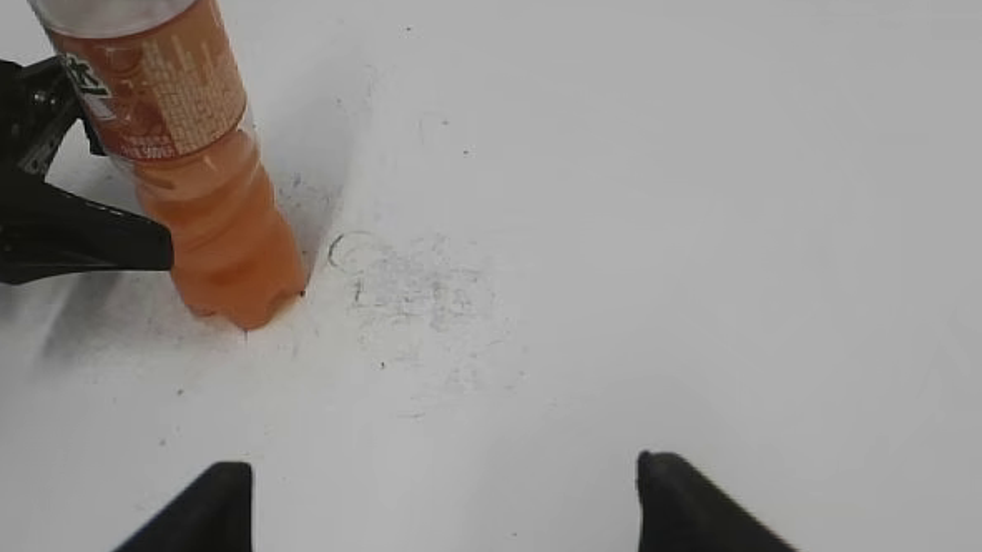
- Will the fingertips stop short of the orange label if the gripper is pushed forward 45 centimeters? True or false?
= false
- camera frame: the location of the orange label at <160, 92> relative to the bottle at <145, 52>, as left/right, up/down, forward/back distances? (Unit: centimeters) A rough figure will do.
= right 0, down 1, forward 1
